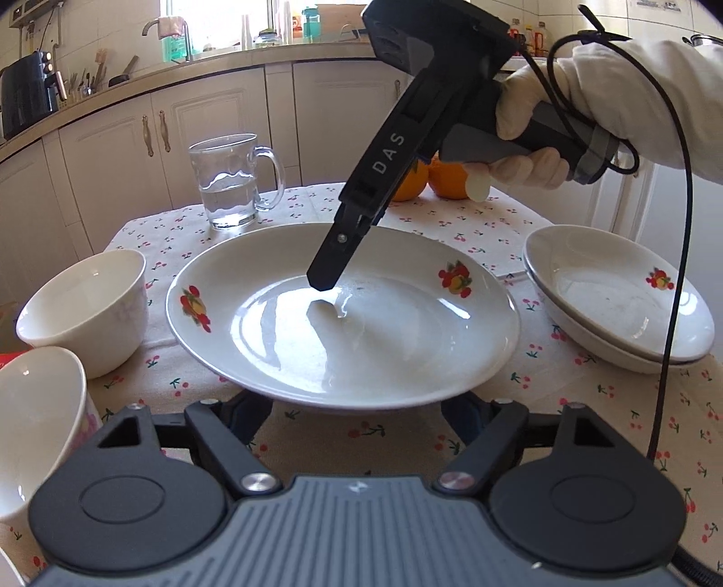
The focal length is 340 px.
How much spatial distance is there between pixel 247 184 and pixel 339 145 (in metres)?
0.83

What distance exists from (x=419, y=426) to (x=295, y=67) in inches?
42.65

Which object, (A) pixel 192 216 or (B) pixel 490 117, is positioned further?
(A) pixel 192 216

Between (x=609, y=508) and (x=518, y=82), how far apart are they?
0.673 feet

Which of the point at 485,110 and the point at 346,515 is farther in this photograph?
the point at 485,110

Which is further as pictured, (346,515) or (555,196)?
(555,196)

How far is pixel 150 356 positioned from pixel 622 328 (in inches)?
13.35

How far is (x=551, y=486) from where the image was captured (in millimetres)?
52

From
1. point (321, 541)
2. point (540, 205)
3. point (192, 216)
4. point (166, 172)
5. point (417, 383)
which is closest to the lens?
point (321, 541)

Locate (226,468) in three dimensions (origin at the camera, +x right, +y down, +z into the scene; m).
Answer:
(-0.028, 0.035, 0.061)

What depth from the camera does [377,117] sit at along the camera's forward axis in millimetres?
1029

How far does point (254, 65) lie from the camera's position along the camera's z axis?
2.586 feet

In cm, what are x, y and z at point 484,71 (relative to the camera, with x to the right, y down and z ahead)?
(6.9, -12.7, 14.3)

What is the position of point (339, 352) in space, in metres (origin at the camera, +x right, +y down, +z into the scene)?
(-0.010, 0.025, 0.168)

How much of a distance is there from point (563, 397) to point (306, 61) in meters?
1.10

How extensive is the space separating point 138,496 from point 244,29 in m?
1.61

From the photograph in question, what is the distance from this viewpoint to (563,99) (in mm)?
149

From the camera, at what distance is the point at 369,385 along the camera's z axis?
15.4cm

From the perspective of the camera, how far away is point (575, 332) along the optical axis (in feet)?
0.58

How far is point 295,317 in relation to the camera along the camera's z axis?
0.602 ft

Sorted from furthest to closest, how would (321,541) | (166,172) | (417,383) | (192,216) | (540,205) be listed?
(540,205), (166,172), (192,216), (417,383), (321,541)

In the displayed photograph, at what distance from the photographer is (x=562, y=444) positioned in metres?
0.07

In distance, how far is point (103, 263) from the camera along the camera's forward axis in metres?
0.21
